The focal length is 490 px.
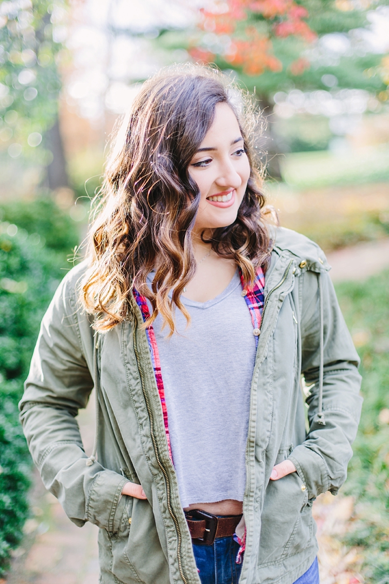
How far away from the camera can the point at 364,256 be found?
383 inches

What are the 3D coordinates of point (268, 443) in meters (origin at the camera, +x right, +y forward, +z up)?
(0.24, 1.57, -0.49)

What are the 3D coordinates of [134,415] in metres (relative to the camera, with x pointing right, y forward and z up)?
(-0.20, 1.60, -0.41)

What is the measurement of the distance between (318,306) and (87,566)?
2.37 meters

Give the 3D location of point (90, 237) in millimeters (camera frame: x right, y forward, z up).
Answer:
(-408, 1905, 215)

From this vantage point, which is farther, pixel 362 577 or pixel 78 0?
pixel 78 0

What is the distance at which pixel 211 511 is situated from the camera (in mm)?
1652

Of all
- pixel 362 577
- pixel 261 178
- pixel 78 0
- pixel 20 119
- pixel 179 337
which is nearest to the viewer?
pixel 179 337

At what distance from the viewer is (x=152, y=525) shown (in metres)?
1.62

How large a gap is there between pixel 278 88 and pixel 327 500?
14600 mm

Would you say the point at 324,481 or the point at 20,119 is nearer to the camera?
the point at 324,481

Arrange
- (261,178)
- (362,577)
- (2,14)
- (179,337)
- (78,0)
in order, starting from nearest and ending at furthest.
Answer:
(179,337) → (261,178) → (362,577) → (2,14) → (78,0)

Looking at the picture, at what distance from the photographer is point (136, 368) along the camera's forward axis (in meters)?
1.61

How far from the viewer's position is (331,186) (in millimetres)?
18375

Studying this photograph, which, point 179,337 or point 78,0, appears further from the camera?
point 78,0

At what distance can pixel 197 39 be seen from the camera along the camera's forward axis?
12.9m

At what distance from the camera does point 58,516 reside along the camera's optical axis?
11.6ft

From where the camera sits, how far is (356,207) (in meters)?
12.5

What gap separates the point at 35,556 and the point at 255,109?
3010 mm

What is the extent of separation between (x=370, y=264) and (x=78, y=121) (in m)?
23.0

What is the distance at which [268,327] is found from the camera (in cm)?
163

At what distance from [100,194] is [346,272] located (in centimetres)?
719

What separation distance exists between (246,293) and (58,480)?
0.94m
